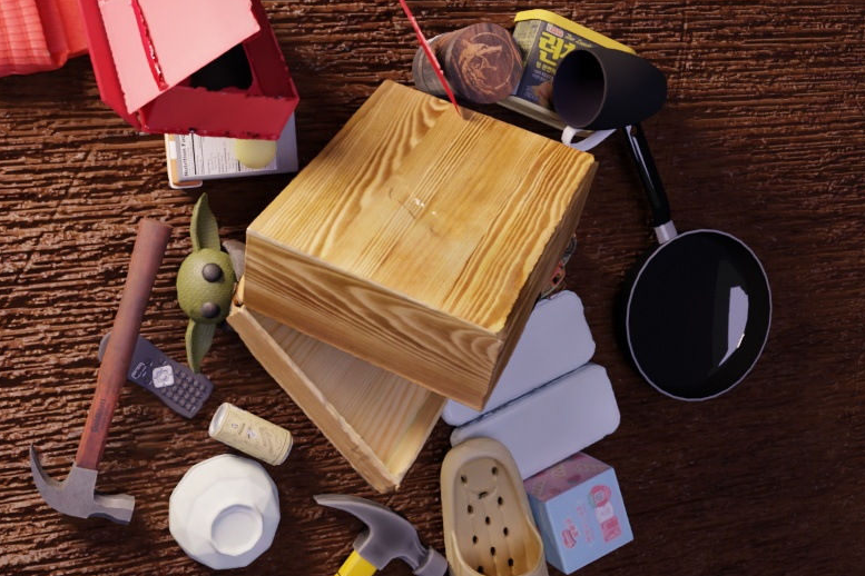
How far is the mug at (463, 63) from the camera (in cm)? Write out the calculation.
Opposite edges: (411, 63), (522, 63)
True span: about 11.6 cm
Span in the image = 522 - 411 = 111 px
Focal length: about 1020 px
Distance = focal length * true span / span in the image = 1020 * 11.6 / 111 = 106.6 cm
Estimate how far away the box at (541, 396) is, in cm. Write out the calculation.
Opposite edges: (452, 445), (602, 366)
True span: about 19.3 cm
Span in the image = sqrt((602 - 452)^2 + (445 - 366)^2) = 170 px
Distance = focal length * true span / span in the image = 1020 * 19.3 / 170 = 115.8 cm
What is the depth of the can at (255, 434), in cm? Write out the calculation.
Opposite edges: (212, 416), (290, 452)
True span: about 8.8 cm
Span in the image = sqrt((290 - 212)^2 + (452 - 416)^2) = 86 px
Distance = focal length * true span / span in the image = 1020 * 8.8 / 86 = 104.4 cm
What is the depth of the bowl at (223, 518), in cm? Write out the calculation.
Opposite edges: (223, 454), (223, 569)
True span: about 11.8 cm
Span in the image = 569 - 454 = 115 px
Distance = focal length * true span / span in the image = 1020 * 11.8 / 115 = 104.7 cm
